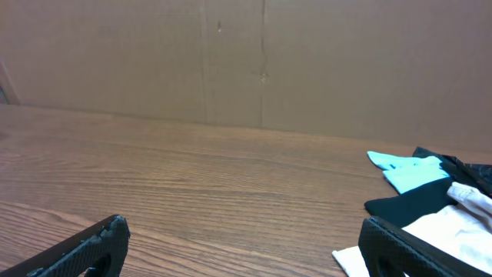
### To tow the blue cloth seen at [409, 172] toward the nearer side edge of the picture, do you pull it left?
No

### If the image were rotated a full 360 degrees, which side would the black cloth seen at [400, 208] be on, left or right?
Right

